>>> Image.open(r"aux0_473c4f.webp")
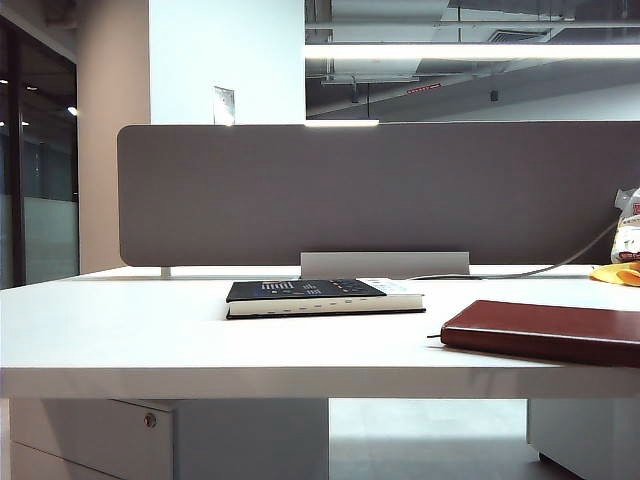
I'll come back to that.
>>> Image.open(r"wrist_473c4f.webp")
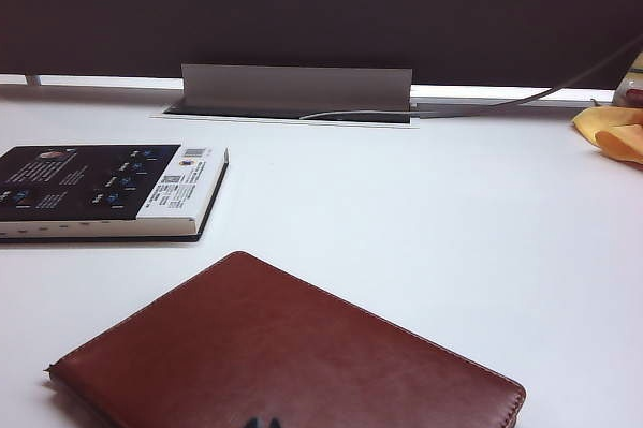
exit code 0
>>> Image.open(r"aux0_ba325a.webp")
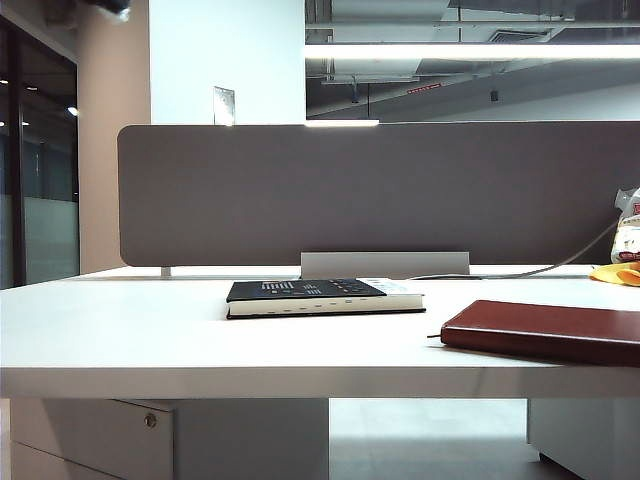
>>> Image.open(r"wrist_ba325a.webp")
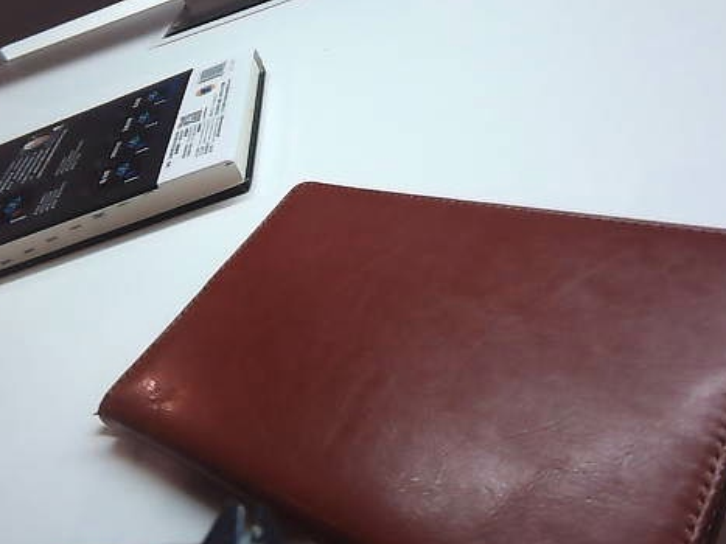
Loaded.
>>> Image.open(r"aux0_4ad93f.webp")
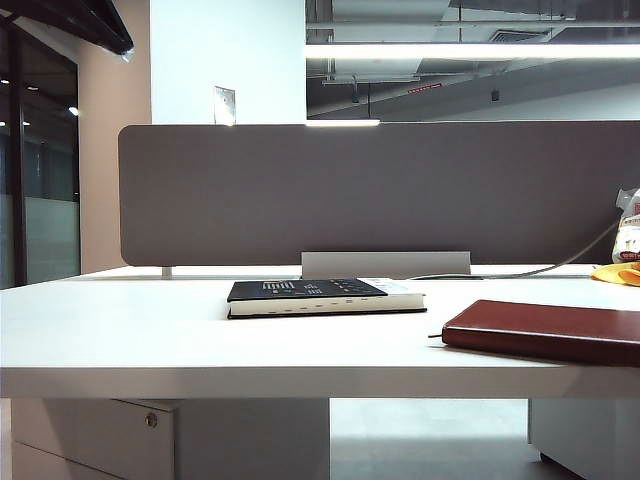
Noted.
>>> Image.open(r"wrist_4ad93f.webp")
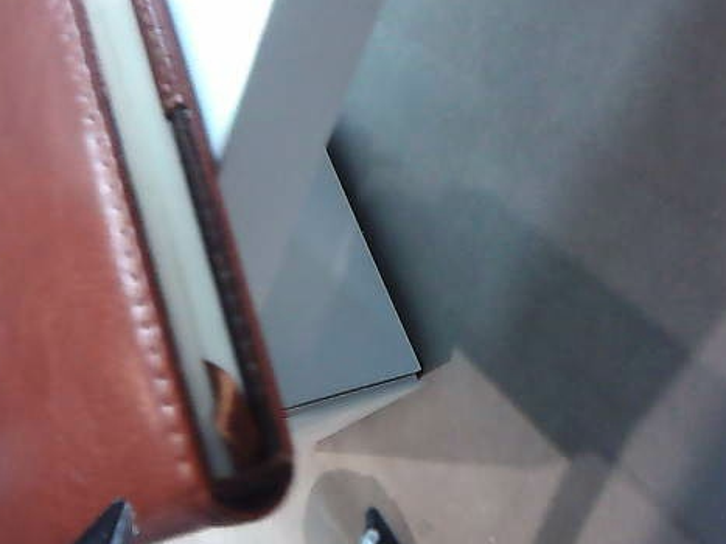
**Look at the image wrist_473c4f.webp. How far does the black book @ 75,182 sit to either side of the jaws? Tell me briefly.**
Best guess: 22 cm to the left.

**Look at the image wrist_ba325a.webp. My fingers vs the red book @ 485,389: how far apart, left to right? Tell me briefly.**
Something like 6 cm to the right.

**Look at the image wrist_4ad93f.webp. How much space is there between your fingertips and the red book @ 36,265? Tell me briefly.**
Roughly 7 cm.

